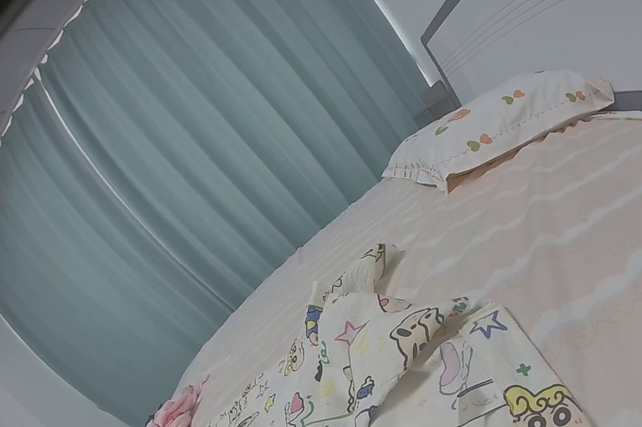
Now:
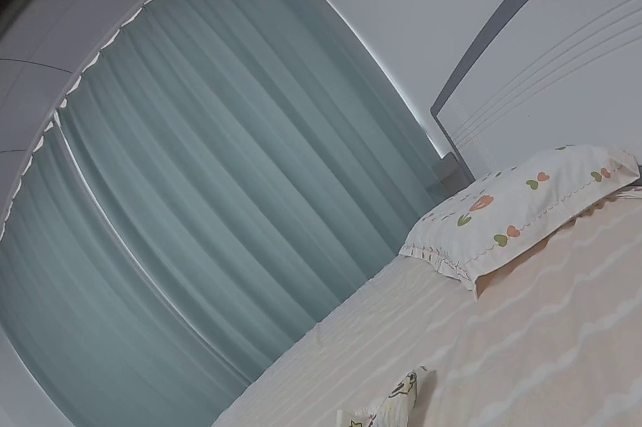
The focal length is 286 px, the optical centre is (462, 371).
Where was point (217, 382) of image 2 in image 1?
[202, 313]
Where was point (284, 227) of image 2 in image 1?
[267, 155]
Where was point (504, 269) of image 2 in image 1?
[475, 172]
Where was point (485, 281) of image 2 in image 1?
[456, 180]
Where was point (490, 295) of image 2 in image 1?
[460, 192]
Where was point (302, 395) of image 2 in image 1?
[283, 301]
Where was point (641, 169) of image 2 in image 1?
[616, 95]
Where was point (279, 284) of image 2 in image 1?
[262, 212]
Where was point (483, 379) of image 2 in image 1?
[443, 244]
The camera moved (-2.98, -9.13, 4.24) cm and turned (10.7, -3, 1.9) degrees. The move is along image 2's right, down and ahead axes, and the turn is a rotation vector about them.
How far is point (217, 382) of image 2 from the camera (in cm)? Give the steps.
In image 1: (202, 313)
Lens distortion: too large to triangulate
Depth by eye: about 141.0 cm
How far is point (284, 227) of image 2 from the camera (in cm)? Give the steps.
In image 1: (267, 155)
Lens distortion: too large to triangulate
Depth by eye: about 122.1 cm
